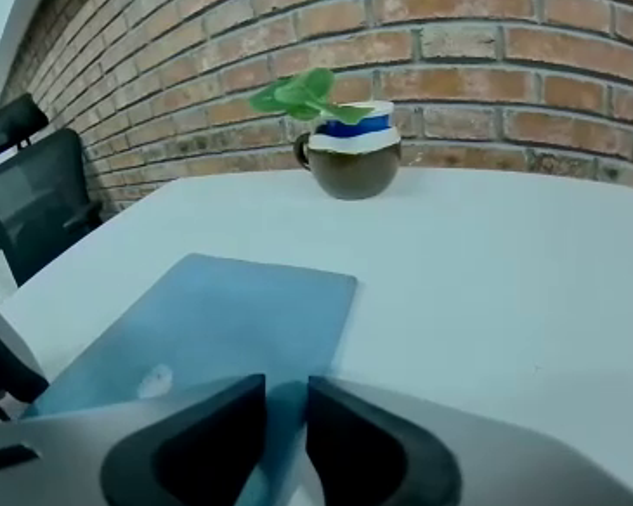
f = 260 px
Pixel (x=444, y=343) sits 13.0 cm from the camera.
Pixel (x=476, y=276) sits 16.4 cm from the camera.
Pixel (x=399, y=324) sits 14.5 cm from the camera.
